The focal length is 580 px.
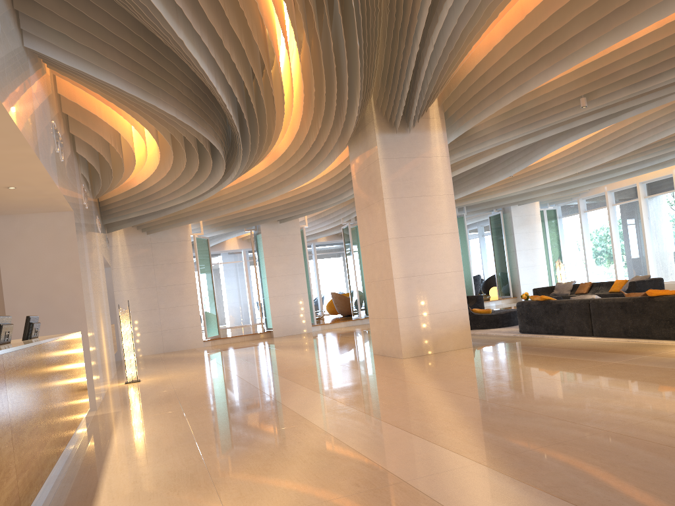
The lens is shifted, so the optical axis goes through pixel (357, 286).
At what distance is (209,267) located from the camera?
18.5 m

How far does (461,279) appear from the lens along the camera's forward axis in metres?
9.46

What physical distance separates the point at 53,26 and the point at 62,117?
293 cm

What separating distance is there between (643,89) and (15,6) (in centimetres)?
794

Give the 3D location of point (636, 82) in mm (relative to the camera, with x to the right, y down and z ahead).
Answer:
(4018, -2943, 8427)

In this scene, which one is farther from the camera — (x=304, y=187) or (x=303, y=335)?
(x=303, y=335)

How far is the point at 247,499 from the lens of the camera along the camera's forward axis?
3.42 meters

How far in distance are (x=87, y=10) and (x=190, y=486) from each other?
13.7 ft

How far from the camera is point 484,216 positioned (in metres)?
24.8

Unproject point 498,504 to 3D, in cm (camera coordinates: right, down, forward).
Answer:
(69, 108, 289)

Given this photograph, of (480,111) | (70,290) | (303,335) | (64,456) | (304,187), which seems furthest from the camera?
(303,335)

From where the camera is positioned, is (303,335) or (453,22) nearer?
(453,22)

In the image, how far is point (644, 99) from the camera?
9.05 m

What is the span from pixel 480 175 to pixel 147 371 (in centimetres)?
953

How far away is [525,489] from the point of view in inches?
120

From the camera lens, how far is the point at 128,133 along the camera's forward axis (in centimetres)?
940

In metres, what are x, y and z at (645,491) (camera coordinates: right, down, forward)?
(1.40, 0.99, 2.83)

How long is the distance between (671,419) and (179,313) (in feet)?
50.3

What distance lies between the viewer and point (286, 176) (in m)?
12.4

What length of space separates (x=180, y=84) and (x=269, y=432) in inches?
173

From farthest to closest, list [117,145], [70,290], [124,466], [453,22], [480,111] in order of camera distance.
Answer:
[117,145], [480,111], [70,290], [453,22], [124,466]

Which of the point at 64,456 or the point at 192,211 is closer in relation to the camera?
the point at 64,456

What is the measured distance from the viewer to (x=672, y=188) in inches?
706
